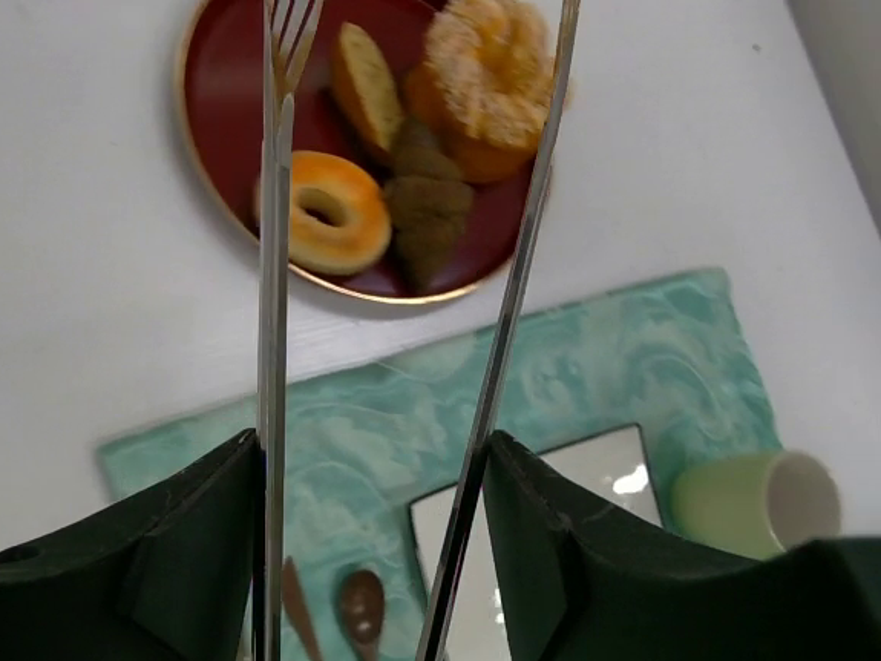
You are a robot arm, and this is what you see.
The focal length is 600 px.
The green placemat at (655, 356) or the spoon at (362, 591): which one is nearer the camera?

spoon

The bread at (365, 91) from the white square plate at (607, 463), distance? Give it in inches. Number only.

13.4

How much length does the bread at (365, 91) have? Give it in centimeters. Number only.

8.2

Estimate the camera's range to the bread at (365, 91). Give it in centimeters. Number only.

43.4

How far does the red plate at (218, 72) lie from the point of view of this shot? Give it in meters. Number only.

0.439

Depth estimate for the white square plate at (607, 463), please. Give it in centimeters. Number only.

47.8

